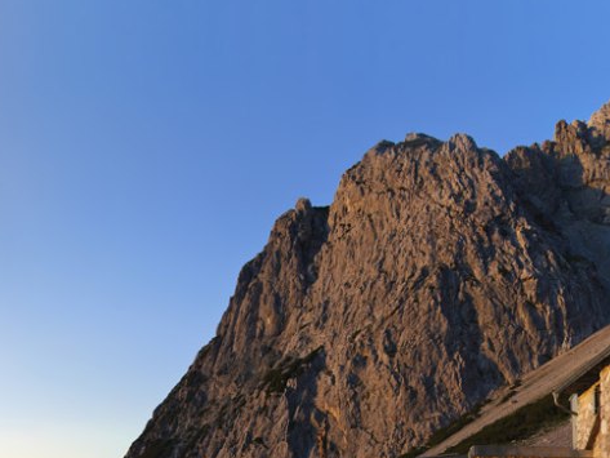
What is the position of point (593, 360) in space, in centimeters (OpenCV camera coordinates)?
(692, 323, 1803)

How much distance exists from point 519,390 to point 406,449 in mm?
9977

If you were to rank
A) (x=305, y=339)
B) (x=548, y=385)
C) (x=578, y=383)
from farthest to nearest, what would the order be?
(x=305, y=339) → (x=548, y=385) → (x=578, y=383)

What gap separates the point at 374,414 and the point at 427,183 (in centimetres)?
2558

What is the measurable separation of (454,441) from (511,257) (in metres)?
22.9

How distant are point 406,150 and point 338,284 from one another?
640 inches

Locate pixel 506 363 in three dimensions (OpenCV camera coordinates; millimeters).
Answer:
(17168, 11681, 63503)

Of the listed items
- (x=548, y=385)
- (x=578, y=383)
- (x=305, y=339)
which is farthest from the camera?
(x=305, y=339)

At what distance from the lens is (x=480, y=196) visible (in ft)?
240

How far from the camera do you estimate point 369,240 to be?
78611 mm

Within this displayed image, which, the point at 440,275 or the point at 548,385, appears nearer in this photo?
the point at 548,385

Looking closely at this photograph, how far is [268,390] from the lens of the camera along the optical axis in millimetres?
69537

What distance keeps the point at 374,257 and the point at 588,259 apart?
20241mm

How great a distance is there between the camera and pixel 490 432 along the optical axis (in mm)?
46228

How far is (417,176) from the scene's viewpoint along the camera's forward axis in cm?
7793

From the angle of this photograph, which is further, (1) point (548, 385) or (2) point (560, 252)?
(2) point (560, 252)

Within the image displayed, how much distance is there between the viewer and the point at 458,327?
215 feet

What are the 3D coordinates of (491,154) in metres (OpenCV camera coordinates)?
(18.59, -7.23, 76.65)

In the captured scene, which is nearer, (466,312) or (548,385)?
(548,385)

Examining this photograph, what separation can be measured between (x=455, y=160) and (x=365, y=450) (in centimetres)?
3161

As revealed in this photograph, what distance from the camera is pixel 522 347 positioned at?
63792 mm

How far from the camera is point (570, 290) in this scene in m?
66.4

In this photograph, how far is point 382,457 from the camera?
60207 millimetres
